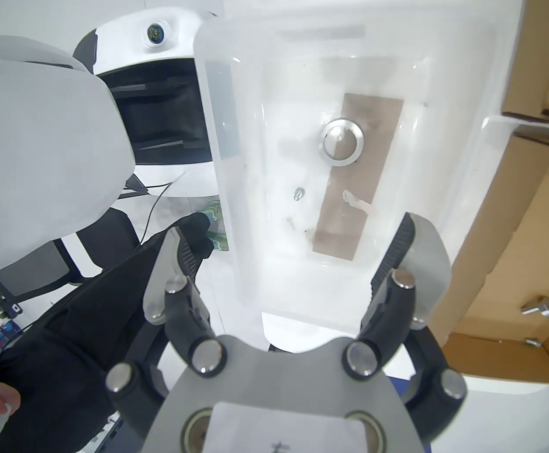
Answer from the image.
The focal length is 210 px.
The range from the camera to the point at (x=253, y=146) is 10.5 inches.
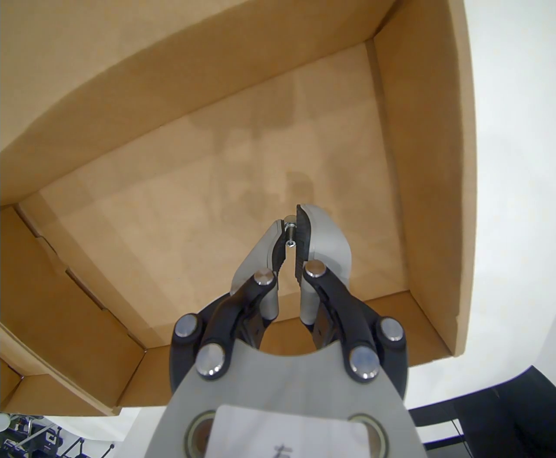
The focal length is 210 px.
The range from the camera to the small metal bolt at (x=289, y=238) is 4.9 inches.
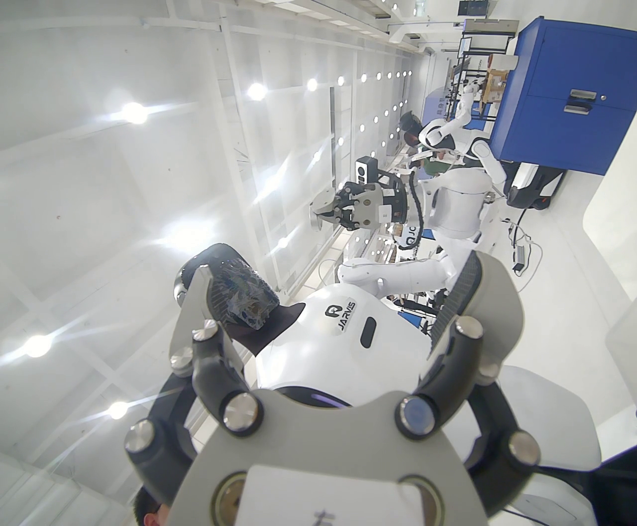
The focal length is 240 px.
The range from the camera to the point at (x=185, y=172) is 132.0 inches.
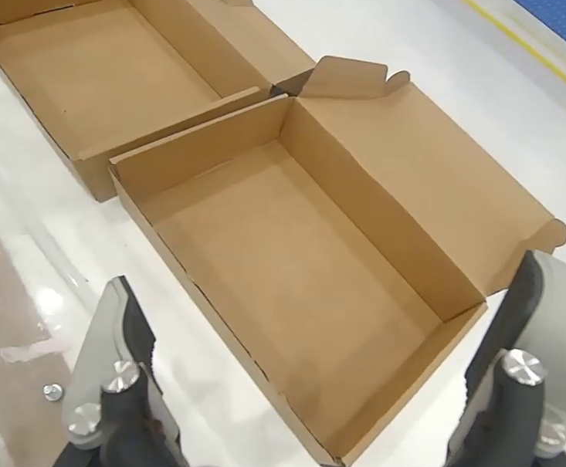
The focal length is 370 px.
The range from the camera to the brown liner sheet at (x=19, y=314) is 12.7 inches.
